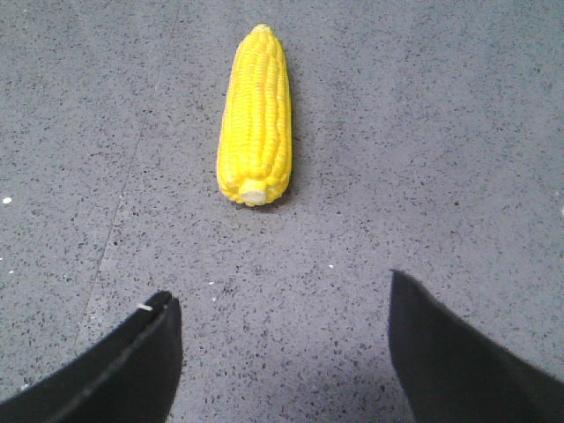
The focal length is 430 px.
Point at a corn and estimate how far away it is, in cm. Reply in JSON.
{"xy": [253, 169], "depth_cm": 27.1}
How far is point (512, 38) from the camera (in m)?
0.411
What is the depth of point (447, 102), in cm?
36.3
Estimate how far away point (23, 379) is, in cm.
24.1
